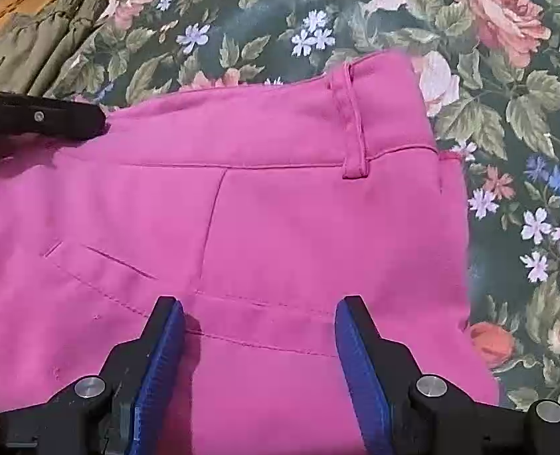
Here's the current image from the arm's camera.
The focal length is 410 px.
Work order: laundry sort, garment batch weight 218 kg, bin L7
Input: the point at x=6, y=76 vs the point at x=226, y=22, which is further away
Output: the point at x=6, y=76
Input: Need depth of the pink pants @ x=269, y=222 from the camera.
Output: roughly 14.2 cm
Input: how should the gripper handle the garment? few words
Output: Pinch the waistband gently, avoid snagging
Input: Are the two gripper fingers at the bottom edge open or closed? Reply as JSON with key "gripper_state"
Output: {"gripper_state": "open"}
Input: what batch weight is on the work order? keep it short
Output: 218 kg
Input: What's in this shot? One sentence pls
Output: A pink garment with a waistband and belt loop lies on dark floral fabric, with black and blue gripper fingers at the bottom and another black object reaching in from the left.
Input: Which is closer to where the photo was taken from, the point at x=30, y=322 or the point at x=537, y=90?
Output: the point at x=30, y=322
